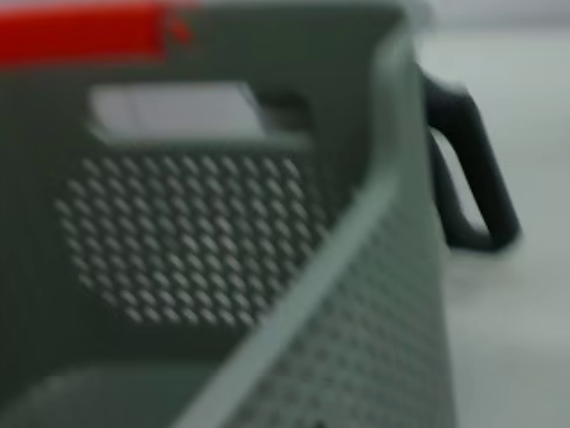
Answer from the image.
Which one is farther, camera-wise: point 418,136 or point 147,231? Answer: Point 147,231
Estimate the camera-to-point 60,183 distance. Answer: 0.517 m
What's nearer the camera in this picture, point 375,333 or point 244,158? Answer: Point 375,333
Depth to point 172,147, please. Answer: 0.492 m
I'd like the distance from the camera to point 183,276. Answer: 0.519 m
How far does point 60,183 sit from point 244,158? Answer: 0.094 m
